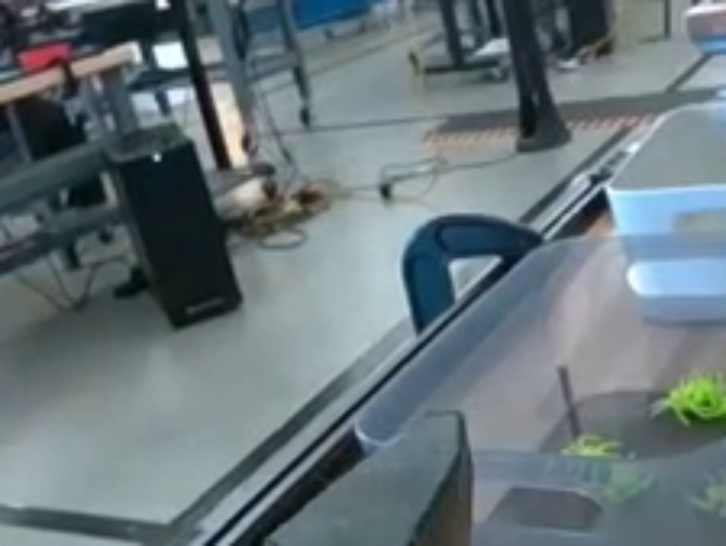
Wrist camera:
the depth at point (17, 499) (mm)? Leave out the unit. 2643
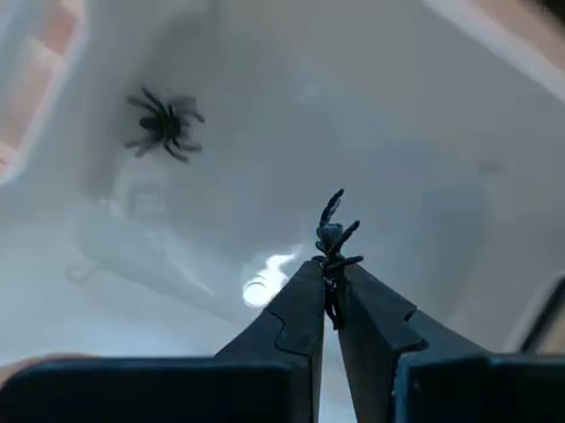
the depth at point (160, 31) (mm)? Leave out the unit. 161
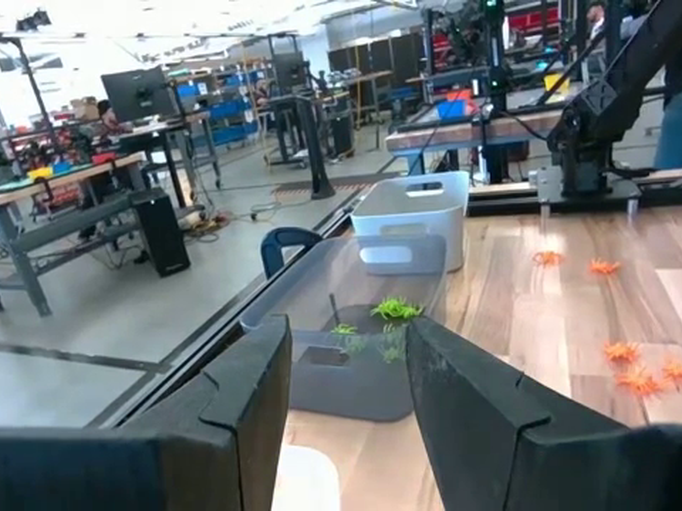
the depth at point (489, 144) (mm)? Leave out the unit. 1642
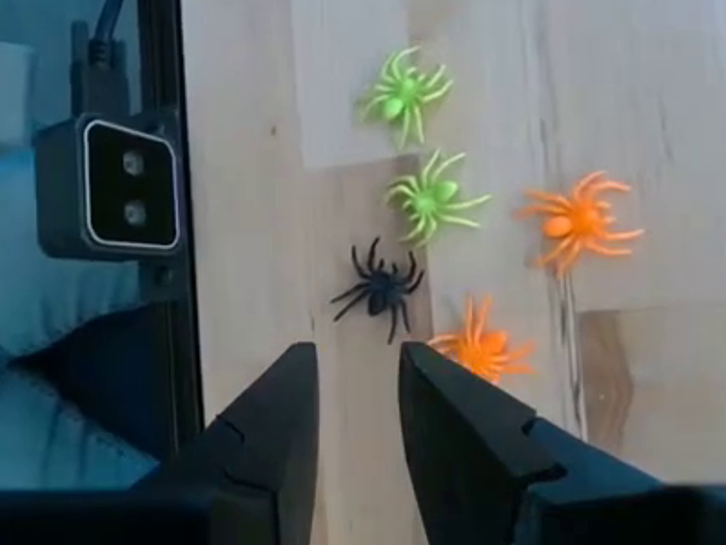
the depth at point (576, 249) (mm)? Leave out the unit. 182
